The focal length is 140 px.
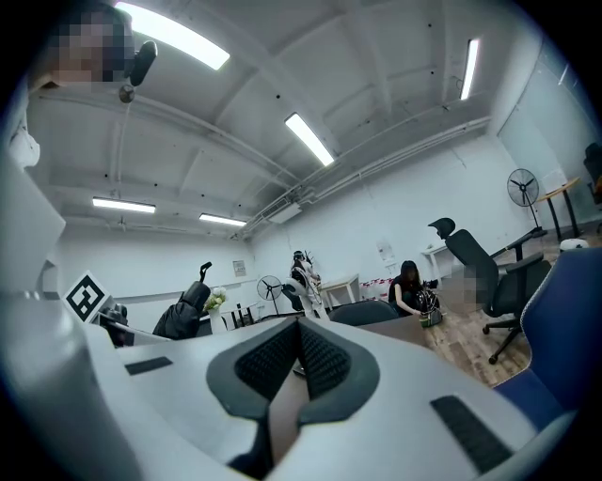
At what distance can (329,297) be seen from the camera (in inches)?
131.50

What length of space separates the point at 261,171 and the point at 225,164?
701 mm

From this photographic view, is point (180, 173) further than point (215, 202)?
No

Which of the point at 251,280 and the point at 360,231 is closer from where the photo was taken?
the point at 360,231

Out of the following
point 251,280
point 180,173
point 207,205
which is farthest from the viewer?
point 251,280

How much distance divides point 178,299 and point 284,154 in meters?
4.076

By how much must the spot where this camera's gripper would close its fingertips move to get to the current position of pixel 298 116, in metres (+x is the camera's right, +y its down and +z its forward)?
(-0.022, -1.566, 1.232)

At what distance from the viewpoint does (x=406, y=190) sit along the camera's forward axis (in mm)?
2481

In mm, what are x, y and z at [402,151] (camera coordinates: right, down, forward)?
(1950, -1793, 2118)

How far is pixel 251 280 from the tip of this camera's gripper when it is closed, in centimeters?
498.3

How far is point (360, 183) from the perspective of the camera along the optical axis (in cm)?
305.2

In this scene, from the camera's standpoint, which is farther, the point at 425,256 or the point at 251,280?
the point at 251,280

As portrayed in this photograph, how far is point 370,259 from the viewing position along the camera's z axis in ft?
9.335

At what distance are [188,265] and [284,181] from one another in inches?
127.01

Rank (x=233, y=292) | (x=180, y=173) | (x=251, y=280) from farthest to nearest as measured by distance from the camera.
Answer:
(x=251, y=280) → (x=233, y=292) → (x=180, y=173)

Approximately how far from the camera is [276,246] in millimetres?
4382

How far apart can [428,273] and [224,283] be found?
500.3cm

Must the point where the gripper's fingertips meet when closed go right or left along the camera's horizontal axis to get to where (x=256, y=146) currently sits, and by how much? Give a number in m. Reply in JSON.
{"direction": "left", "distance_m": 0.811}

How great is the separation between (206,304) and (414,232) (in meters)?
3.307

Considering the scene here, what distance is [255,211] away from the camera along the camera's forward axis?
4.093 metres

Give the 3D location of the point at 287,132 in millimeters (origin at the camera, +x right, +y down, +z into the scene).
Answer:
(-248, -2018, 2180)

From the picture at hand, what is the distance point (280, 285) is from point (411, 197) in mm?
3979

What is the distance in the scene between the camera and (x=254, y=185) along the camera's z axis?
3106mm

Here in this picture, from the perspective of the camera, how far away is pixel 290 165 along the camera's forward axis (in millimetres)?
2973

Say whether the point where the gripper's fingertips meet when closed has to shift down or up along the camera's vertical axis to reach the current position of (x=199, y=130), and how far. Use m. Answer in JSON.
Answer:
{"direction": "up", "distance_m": 1.771}

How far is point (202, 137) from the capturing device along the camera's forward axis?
1.573 m

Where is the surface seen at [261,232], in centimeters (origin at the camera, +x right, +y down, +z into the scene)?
(-135.1, -40.7, 479.7)
